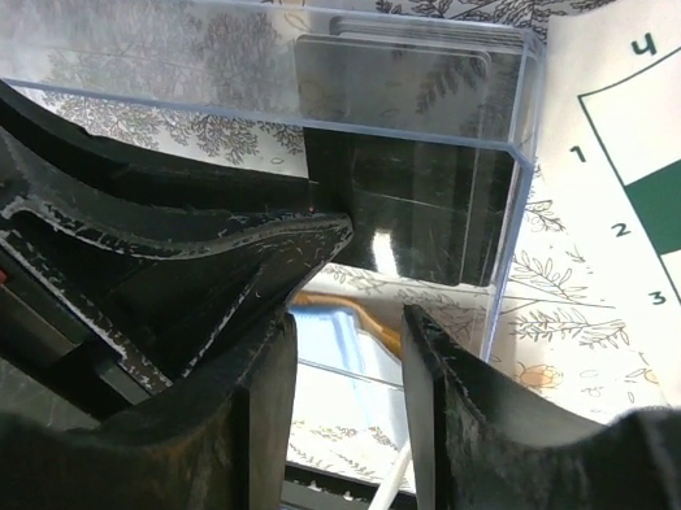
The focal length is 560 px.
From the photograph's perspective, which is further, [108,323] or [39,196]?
[108,323]

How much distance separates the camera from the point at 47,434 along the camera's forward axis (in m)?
0.038

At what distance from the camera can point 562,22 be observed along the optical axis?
0.472 feet

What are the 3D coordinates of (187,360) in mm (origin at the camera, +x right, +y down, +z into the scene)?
(-40, 27, 148)

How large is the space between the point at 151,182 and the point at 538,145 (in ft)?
0.376

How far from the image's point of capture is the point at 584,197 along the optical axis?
0.586ft

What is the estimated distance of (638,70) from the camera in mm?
145

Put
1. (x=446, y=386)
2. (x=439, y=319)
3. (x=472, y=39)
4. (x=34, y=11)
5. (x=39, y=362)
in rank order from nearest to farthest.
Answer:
(x=446, y=386) → (x=39, y=362) → (x=472, y=39) → (x=34, y=11) → (x=439, y=319)

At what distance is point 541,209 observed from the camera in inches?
7.43

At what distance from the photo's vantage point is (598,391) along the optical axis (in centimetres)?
24.3

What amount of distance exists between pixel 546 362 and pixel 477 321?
0.120 feet

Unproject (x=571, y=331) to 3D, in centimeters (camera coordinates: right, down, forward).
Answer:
(9.3, 3.1, 22.4)

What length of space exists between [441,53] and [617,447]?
13.7 cm

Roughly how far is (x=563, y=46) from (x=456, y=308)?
118mm

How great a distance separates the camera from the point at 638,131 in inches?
6.20

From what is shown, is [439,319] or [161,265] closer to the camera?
[161,265]

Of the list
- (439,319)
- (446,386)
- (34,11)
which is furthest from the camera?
(439,319)

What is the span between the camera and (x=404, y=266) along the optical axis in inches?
8.09

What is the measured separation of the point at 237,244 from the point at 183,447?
0.090m

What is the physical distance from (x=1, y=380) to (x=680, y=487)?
0.114 meters

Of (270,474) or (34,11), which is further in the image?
(34,11)

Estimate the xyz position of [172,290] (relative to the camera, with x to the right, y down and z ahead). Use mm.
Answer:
(-41, 9, 139)

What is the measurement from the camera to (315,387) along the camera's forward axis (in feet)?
1.035
